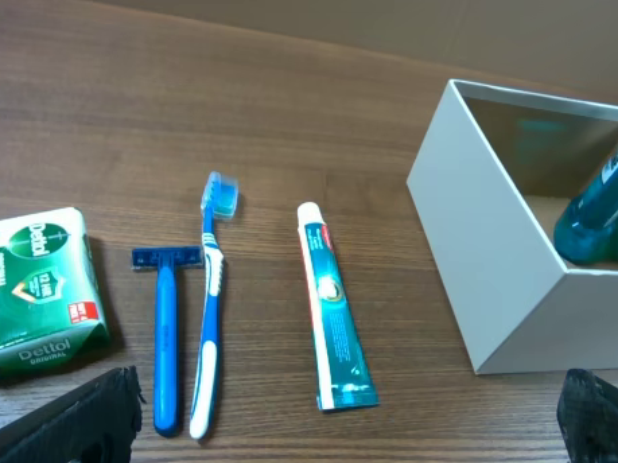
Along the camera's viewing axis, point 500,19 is 22 inches out.
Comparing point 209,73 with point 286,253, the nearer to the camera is point 286,253.
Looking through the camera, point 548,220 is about 15 inches away.
